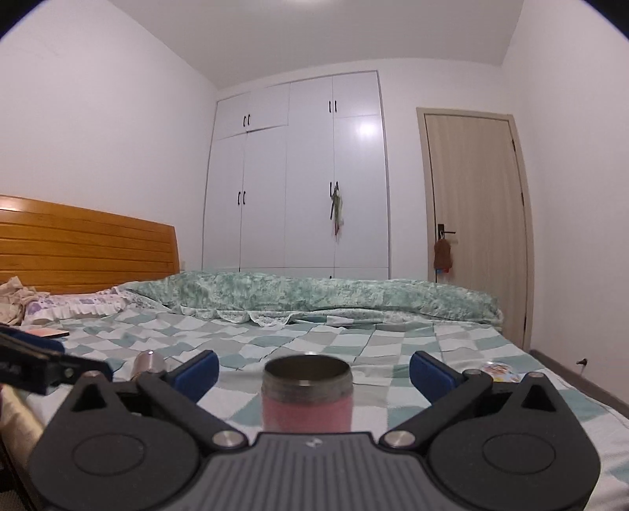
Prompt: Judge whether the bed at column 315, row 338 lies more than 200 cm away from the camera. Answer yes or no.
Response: No.

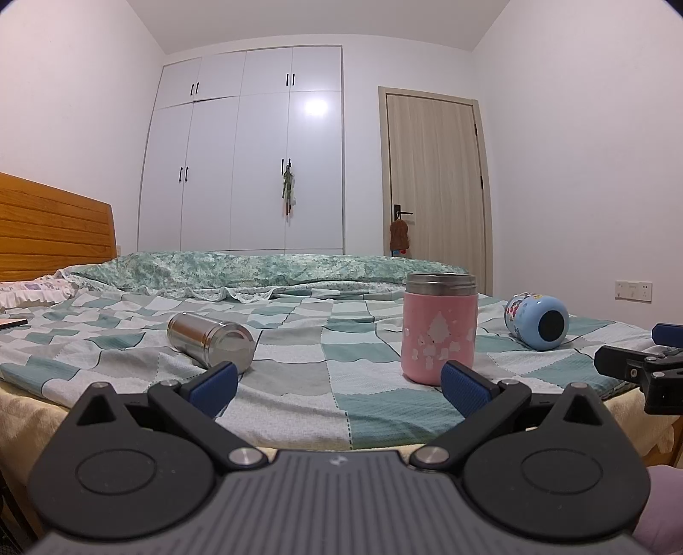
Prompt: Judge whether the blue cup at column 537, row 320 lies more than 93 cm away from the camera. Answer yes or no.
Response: No.

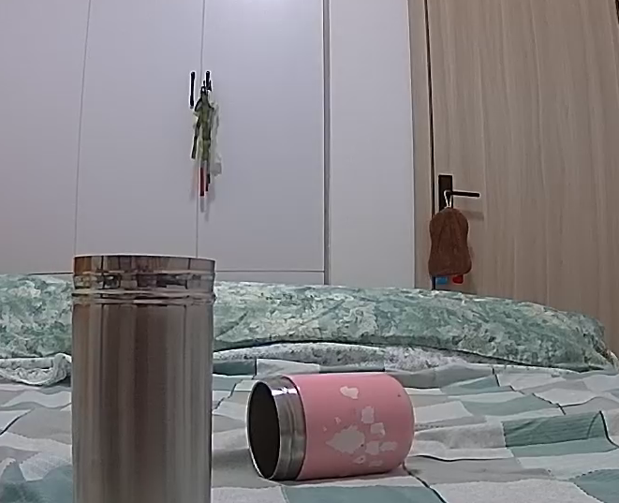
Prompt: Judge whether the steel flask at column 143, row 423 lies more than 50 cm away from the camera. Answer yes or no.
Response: No.

